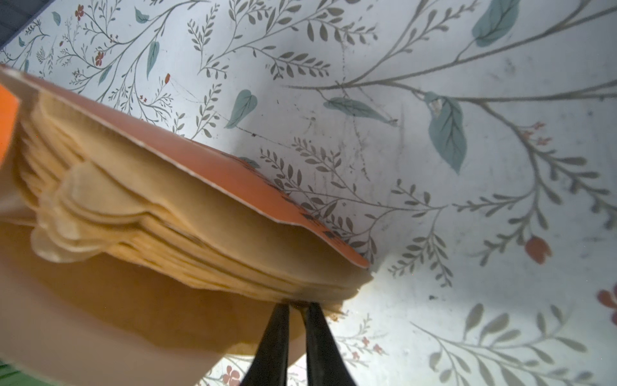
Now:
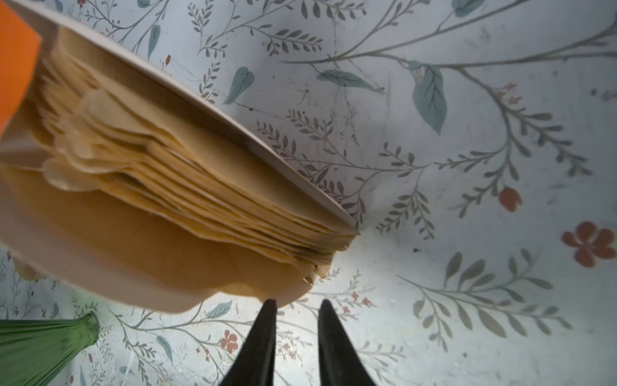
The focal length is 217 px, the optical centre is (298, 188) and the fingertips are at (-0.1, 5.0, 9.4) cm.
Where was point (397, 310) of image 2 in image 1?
[411, 361]
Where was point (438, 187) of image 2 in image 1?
[456, 231]
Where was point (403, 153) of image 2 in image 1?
[418, 191]
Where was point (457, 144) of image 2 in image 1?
[478, 186]
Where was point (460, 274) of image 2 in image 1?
[481, 327]
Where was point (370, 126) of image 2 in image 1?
[382, 160]
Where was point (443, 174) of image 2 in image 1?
[463, 217]
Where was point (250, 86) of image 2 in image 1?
[253, 110]
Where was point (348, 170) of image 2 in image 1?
[358, 206]
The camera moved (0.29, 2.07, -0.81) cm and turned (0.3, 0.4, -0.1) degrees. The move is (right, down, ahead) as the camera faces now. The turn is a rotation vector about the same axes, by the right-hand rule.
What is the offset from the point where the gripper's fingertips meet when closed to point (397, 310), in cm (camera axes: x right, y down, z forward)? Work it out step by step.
In image 1: (411, 361)
Lens distortion: small
Without the rotation = (411, 361) rotated by (-0.3, -0.4, 0.1) degrees = (409, 362)
Disparity in y = 362 - 310 = 52 px
Pixels from centre = 362 - 188 = 174 px
Depth = (focal length * move down - pixels from centre * move ahead) / disparity = (217 * 2.07 - 174 * (-0.81)) / 52 = (449.19 - (-140.94)) / 52 = 590.13 / 52 = 11.3 cm
Right of the camera ≈ 5.2 cm
Down from the camera ≈ 6.0 cm
From the fingertips = (right, down, depth) - fingertips = (5.2, 6.0, 11.3) - (-0.1, 5.0, 9.4) = (5.3, 1.0, 1.9) cm
Would closing now pinch that exact spot? no
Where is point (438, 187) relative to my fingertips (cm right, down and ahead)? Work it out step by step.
In image 1: (456, 231)
Lens distortion: small
Without the rotation = (456, 231) rotated by (-0.3, -0.4, 0.1) degrees = (454, 232)
Disparity in y = 232 - 187 = 45 px
Pixels from centre = 232 - 188 = 44 px
Depth = (focal length * move down - pixels from centre * move ahead) / disparity = (217 * 2.07 - 44 * (-0.81)) / 45 = (449.19 - (-35.64)) / 45 = 484.83 / 45 = 10.8 cm
Right of the camera = (x - centre x) * depth / focal length = (438 - 298) * 10.8 / 217 = 7.0 cm
Down from the camera = (y - centre y) * depth / focal length = (187 - 188) * 10.8 / 217 = 0.0 cm
From the fingertips = (right, down, depth) - fingertips = (7.0, 0.0, 10.8) - (-0.1, 5.0, 9.4) = (7.1, -5.0, 1.4) cm
Would closing now pinch that exact spot? no
